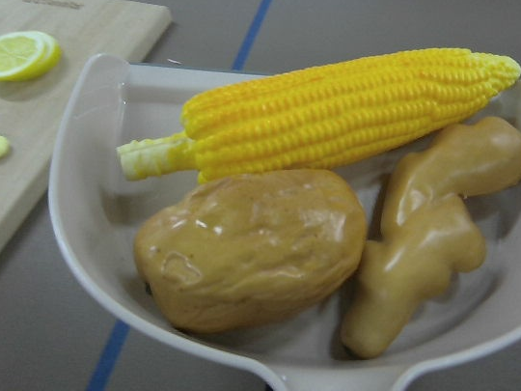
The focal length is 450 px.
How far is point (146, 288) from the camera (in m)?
0.177
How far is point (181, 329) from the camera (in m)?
0.156
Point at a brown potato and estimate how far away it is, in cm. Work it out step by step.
Location: (219, 261)
Opposite edges: (138, 272), (365, 225)
Apparent span = √((365 − 138)² + (272 − 225)²) = 232 px
True span ≈ 8.3 cm
Distance = focal length × true span ÷ apparent span = 450 × 8.3 ÷ 232 = 16.1 cm
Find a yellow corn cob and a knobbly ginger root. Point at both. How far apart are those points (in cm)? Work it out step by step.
Yellow corn cob: pixel (329, 116), depth ≈ 19.3 cm
Knobbly ginger root: pixel (431, 240), depth ≈ 18.0 cm
Gap across the image ≈ 6.5 cm
Depth gap = 19.3 − 18.0 = 1.3 cm
Distance = √(gap across the image² + depth gap²) = √(6.5² + 1.3²) = 6.6 cm
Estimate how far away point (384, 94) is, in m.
0.199
